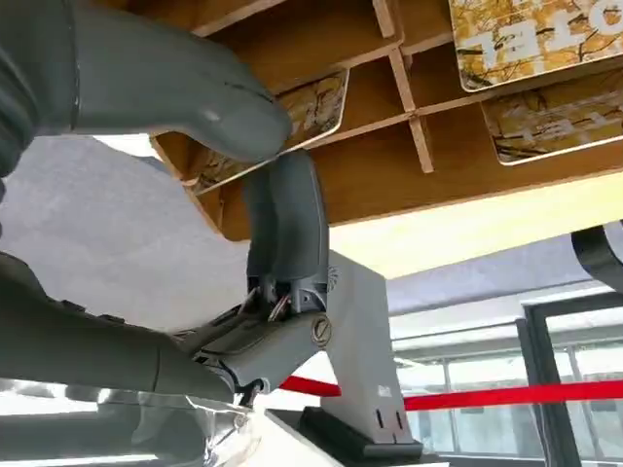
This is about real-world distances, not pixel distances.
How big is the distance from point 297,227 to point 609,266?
813 millimetres

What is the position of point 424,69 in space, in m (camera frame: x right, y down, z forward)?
(0.039, -0.057, 0.149)

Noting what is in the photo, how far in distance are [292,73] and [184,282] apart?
8.382ft

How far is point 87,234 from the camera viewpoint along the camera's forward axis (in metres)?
2.006

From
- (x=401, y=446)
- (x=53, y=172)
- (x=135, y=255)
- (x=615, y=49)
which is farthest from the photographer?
(x=135, y=255)

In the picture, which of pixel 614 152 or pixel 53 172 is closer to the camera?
pixel 614 152

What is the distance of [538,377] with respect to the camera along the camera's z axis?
9.053 feet

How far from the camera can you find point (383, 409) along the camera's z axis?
47.60 inches

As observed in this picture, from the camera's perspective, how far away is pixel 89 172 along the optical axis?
1.576 metres

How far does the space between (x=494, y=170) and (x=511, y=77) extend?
4.4cm

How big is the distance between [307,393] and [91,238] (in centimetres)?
143.5

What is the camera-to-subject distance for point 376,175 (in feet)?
0.575

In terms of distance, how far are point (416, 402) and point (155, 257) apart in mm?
1505

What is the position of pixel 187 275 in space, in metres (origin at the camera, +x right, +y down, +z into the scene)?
(-0.736, 0.251, 2.450)

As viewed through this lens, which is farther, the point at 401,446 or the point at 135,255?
the point at 135,255

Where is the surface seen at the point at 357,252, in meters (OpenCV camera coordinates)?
(0.058, 0.024, 0.540)

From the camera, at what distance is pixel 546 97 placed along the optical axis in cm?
13.5

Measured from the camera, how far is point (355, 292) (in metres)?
1.282

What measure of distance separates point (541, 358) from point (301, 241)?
3.169 meters

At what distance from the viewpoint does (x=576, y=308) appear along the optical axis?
2.772 m

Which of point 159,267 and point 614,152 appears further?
point 159,267

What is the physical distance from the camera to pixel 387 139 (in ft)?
0.589

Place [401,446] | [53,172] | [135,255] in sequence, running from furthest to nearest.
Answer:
1. [135,255]
2. [53,172]
3. [401,446]
